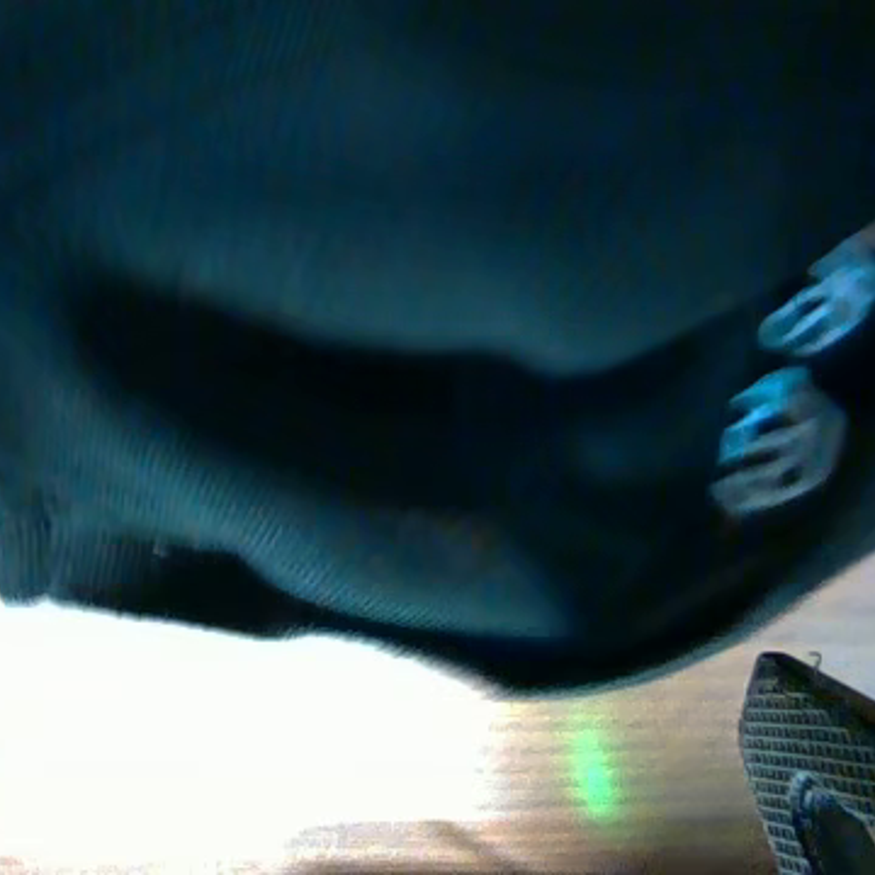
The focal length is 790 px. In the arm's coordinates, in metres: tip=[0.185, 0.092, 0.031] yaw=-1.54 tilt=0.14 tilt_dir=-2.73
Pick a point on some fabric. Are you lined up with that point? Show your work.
Fabric: pixel (309, 275)
Going straight down, the gripper lands at: (334, 491)
Offset right in the image ≈ -0.004 m
Offset up in the image ≈ 0.044 m
Image right, in the arm's axes = (cos(yaw), sin(yaw)) = (cos(-1.54), sin(-1.54)) = (0.031, -1.000)
Image up, in the arm's axes = (-sin(yaw), cos(yaw)) = (1.000, 0.031)
Move = offset right × image right + offset up × image up = -0.004 × (0.031, -1.000) + 0.044 × (1.000, 0.031) = (0.044, 0.005) m
Goal = tip + move = (0.185, 0.092) + (0.044, 0.005) = (0.229, 0.097) m
Distance to move = √(0.044² + 0.005²) = 0.044 m
Lined up (within 0.02 m)? 0.044 ≥ 0.02, so no
